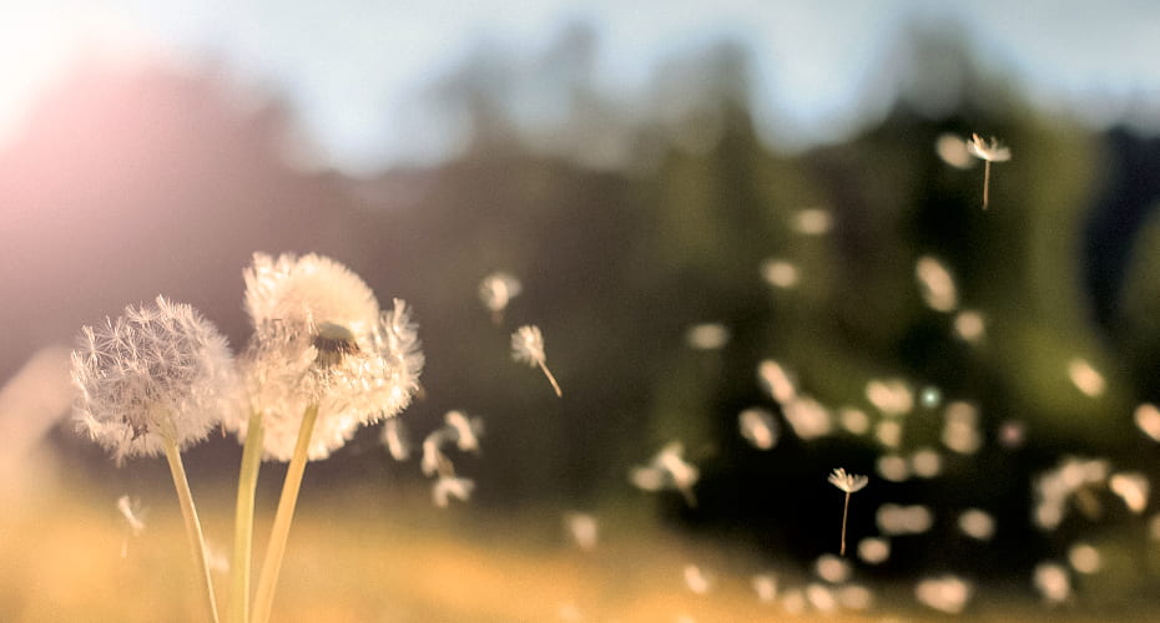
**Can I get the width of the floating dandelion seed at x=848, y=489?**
0.7cm

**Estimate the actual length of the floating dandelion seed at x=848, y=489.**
1.8cm

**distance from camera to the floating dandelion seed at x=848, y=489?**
29.4cm

